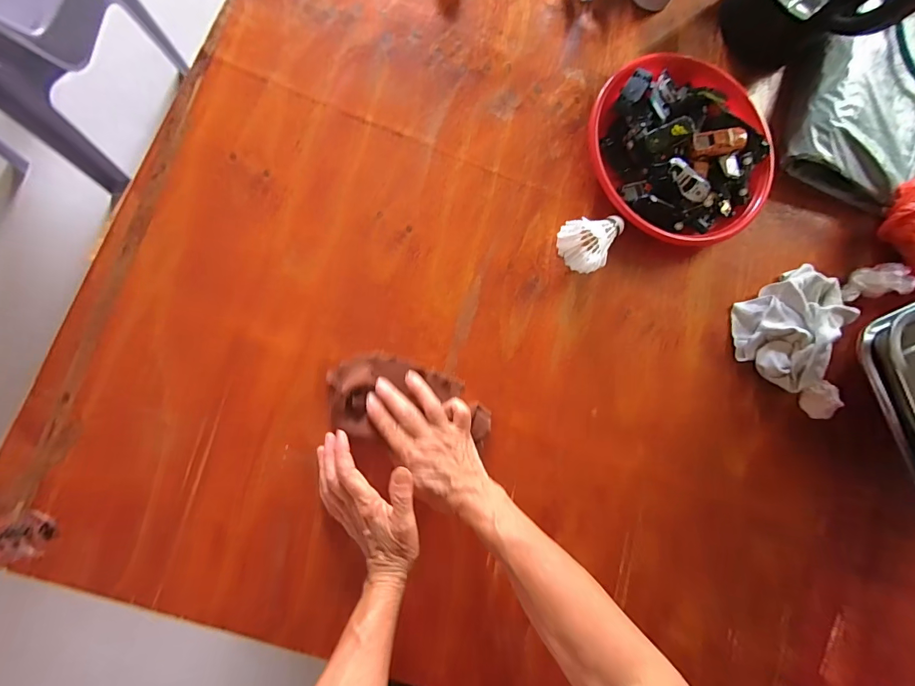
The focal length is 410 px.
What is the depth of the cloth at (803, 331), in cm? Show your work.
Edge pixels: (808, 263), (808, 417)
Actual size ≈ 19.7 cm
Apparent size = 417 - 263 = 154 px
Distance = focal length * actual size / apparent size = 410 * 19.7 / 154 = 52.4 cm
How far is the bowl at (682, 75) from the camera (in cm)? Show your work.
Edge pixels: (677, 53), (679, 246)
Actual size ≈ 25.0 cm
Apparent size = sqrt((679 - 677)^2 + (246 - 53)^2) = 193 px
Distance = focal length * actual size / apparent size = 410 * 25.0 / 193 = 53.1 cm
